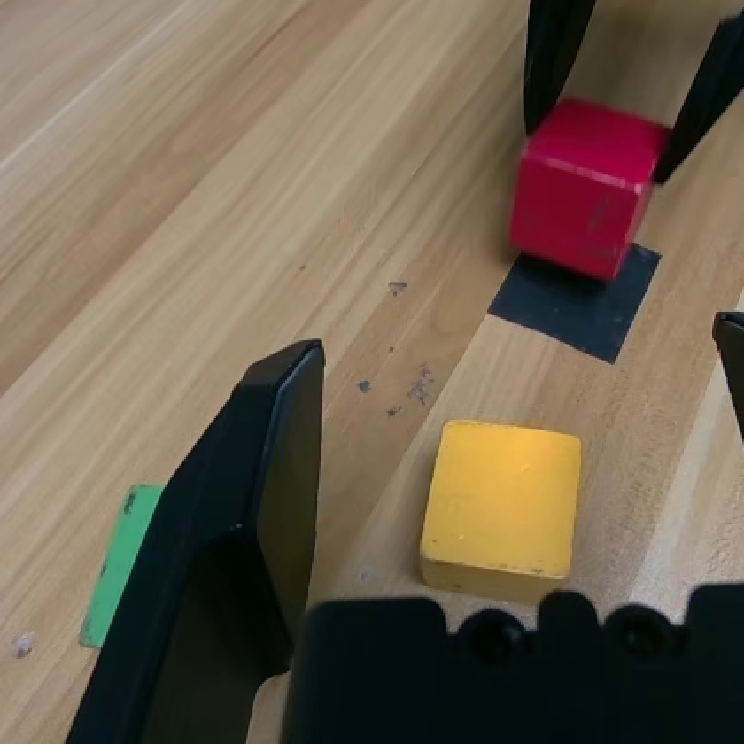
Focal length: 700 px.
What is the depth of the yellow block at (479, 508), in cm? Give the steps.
Real size ≈ 3.8 cm
Opposite edges: (426, 501), (574, 522)
Size in pixels = sqrt((574 - 426)^2 + (522 - 501)^2) = 149 px
Distance = focal length * real size / size in pixels = 700 * 3.8 / 149 = 17.9 cm
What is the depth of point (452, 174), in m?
0.295
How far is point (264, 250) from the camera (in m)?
0.277
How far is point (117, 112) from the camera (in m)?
0.322
